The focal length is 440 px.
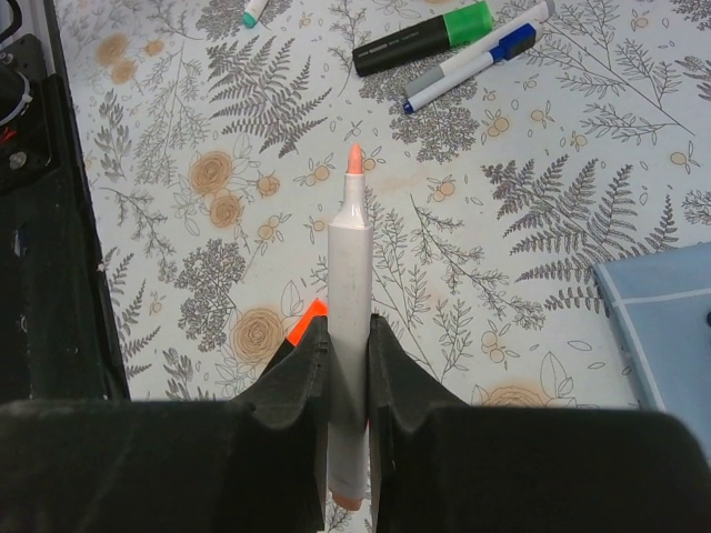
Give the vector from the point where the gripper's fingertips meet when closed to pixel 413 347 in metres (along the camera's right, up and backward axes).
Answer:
(0.037, -0.028, -0.122)

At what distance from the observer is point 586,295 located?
25.3 centimetres

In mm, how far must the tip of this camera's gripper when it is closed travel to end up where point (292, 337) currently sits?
138

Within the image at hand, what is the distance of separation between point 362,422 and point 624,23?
1.093 ft

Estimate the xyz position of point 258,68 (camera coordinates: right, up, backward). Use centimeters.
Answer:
(-8.5, 17.8, -37.9)

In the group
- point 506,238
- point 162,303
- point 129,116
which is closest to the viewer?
point 506,238

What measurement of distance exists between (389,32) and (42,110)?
0.35m

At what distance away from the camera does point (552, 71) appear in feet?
0.99

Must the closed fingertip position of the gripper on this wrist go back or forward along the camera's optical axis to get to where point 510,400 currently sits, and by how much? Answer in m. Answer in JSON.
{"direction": "forward", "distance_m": 0.098}

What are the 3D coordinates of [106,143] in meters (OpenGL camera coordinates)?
(-0.233, 0.119, -0.402)

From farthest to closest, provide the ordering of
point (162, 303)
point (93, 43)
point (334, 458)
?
point (93, 43) → point (162, 303) → point (334, 458)

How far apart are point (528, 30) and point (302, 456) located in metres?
0.34

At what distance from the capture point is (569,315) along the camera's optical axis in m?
0.25

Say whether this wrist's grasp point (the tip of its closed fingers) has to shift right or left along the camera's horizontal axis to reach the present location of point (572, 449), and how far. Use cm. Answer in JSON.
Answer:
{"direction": "right", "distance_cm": 1.8}

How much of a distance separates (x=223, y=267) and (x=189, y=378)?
0.272 ft

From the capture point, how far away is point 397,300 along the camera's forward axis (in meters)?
0.28

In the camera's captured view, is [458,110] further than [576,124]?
Yes

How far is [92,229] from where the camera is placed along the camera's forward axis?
0.37 metres

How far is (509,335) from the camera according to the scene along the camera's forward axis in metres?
0.26

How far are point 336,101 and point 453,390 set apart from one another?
0.770 feet

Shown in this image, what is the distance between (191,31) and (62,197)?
0.652ft

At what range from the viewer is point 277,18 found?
39.2cm

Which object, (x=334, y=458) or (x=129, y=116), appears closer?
(x=334, y=458)

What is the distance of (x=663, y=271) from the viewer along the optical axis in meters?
0.24

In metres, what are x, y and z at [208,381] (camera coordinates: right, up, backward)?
(-0.102, -0.076, -0.301)

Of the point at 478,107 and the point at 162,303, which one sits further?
the point at 162,303

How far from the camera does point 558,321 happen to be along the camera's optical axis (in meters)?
0.25
